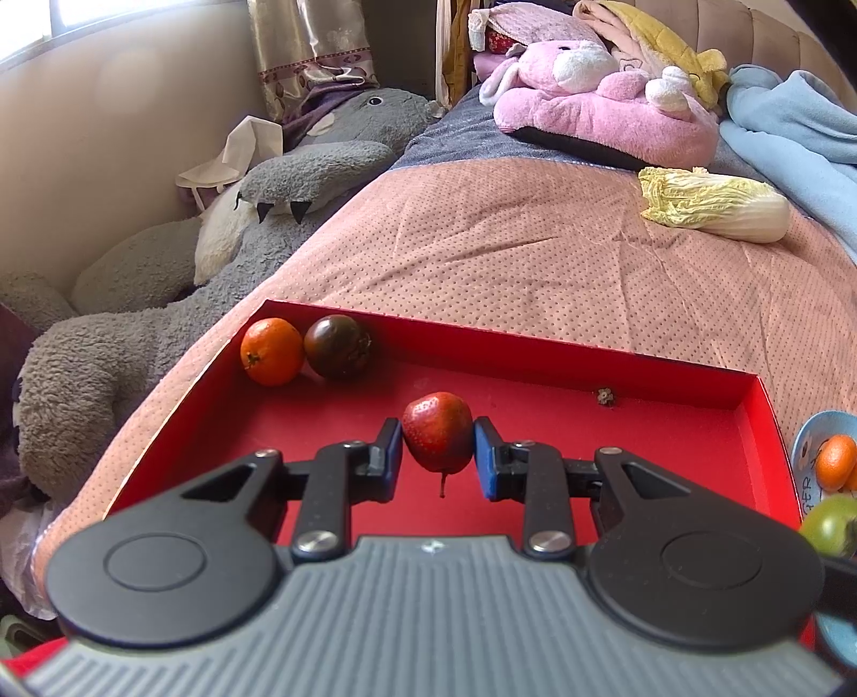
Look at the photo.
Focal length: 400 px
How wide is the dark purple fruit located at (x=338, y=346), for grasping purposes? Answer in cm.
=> 3.9cm
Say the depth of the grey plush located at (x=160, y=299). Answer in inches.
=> 28.1in
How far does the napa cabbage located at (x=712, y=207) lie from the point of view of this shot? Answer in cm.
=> 35.8cm
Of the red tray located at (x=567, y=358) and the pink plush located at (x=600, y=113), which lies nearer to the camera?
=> the red tray
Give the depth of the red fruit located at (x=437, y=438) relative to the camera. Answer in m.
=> 0.135m
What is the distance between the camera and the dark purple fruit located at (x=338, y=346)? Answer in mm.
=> 219mm
